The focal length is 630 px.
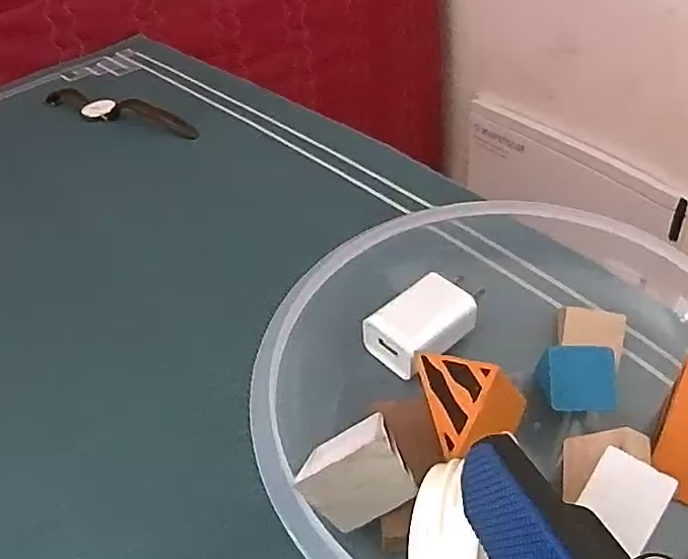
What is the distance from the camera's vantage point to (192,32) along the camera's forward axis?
69.4 centimetres

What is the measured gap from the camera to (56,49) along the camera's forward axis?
0.600 metres

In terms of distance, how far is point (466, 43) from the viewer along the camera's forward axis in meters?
0.968

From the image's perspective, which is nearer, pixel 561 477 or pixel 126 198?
pixel 561 477

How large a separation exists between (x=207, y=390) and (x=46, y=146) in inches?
11.69

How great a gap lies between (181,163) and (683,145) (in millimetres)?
660

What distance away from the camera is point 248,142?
445mm

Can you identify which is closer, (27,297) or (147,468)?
(147,468)

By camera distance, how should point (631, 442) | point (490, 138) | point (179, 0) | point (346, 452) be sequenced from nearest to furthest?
point (346, 452)
point (631, 442)
point (179, 0)
point (490, 138)

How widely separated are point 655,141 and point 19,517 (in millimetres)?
838

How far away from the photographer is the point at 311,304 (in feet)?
0.863

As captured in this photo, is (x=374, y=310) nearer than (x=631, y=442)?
No

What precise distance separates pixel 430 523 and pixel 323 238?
0.690 ft

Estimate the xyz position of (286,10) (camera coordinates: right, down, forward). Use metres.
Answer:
(-0.064, -0.347, 0.762)

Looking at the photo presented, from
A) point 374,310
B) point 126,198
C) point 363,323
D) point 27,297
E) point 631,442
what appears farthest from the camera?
point 126,198

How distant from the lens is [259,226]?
0.364 meters

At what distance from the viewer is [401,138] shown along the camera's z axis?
101.1cm

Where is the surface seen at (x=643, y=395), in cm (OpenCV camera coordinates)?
(14.0, 5.2, 26.4)

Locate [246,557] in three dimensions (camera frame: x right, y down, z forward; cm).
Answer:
(-3.1, 9.9, 20.8)

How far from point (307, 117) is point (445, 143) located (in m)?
0.672

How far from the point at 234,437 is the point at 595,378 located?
0.490ft

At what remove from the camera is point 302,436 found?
22.4cm

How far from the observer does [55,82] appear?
56.2 cm
